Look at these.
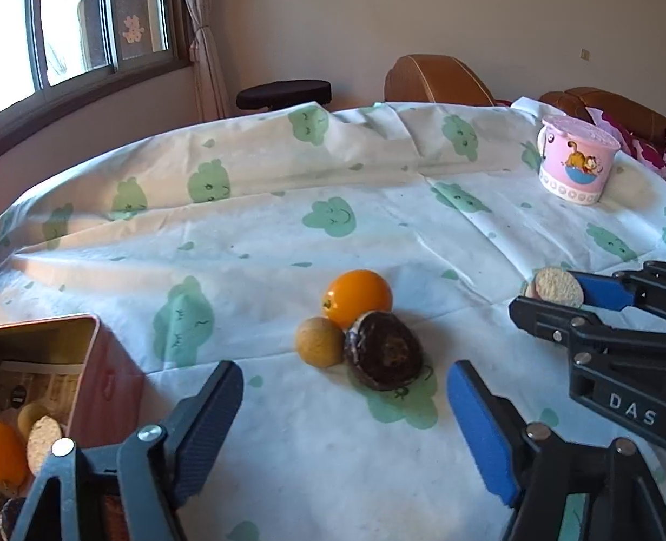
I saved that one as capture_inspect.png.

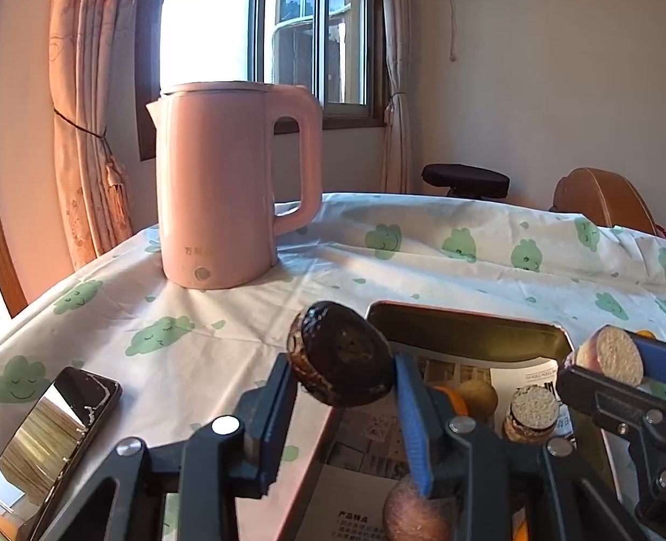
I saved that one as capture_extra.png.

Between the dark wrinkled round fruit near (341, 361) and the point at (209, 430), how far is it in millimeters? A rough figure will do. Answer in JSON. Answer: {"answer_mm": 48}
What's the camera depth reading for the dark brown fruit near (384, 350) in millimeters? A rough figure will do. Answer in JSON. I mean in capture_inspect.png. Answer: {"answer_mm": 146}
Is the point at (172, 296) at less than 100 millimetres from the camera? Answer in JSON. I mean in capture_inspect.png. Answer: {"answer": false}
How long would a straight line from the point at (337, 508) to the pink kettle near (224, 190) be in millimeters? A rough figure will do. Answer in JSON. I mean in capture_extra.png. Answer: {"answer_mm": 285}
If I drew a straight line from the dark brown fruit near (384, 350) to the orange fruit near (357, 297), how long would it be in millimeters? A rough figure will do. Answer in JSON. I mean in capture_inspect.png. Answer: {"answer_mm": 32}
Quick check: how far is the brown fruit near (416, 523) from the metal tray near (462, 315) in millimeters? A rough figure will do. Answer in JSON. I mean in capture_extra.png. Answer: {"answer_mm": 151}
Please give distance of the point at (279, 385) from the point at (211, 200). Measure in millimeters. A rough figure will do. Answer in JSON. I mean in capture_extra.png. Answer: {"answer_mm": 257}
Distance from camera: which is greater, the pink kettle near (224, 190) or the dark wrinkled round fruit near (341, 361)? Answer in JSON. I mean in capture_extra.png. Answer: {"answer": "pink kettle"}
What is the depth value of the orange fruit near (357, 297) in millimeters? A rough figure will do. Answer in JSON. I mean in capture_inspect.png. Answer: {"answer_mm": 166}
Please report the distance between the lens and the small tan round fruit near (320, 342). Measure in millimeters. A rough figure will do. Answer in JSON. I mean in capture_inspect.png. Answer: {"answer_mm": 157}
